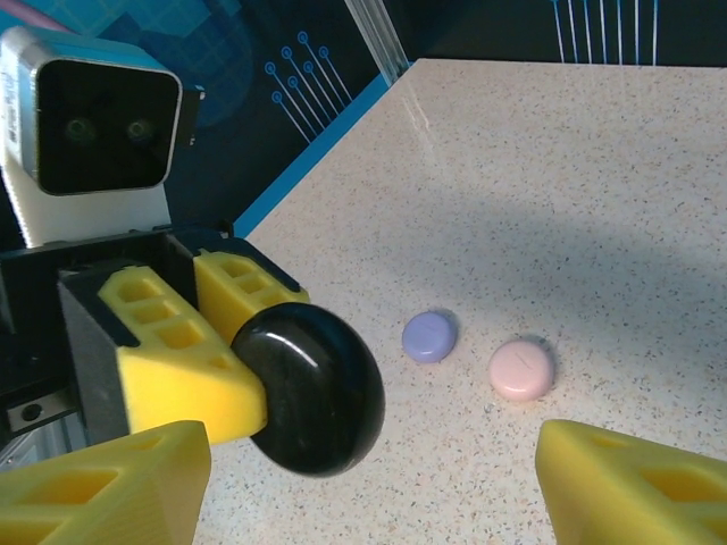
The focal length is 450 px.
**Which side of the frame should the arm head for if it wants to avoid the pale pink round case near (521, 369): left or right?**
left

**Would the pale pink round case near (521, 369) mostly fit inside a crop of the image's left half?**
no

